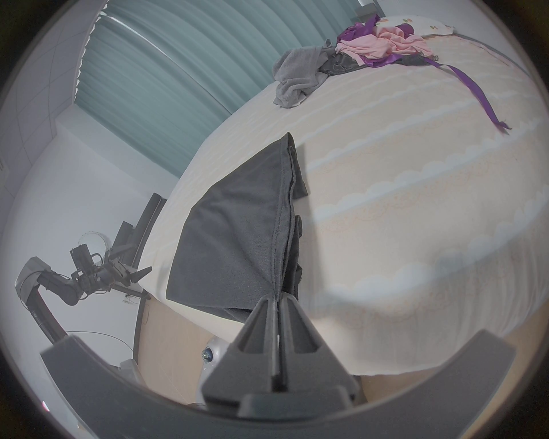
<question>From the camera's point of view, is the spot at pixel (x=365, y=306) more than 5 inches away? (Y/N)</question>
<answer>N</answer>
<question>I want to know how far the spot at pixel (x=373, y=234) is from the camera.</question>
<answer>roughly 4.0 inches</answer>
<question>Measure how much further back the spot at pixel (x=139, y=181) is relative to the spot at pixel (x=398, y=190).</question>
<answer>roughly 66.4 inches</answer>
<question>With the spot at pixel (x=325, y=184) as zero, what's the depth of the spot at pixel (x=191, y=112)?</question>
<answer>roughly 47.6 inches</answer>
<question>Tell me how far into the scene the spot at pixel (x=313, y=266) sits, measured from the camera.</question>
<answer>roughly 4.8 inches</answer>
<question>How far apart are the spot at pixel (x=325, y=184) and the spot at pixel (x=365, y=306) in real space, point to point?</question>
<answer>roughly 4.8 inches</answer>
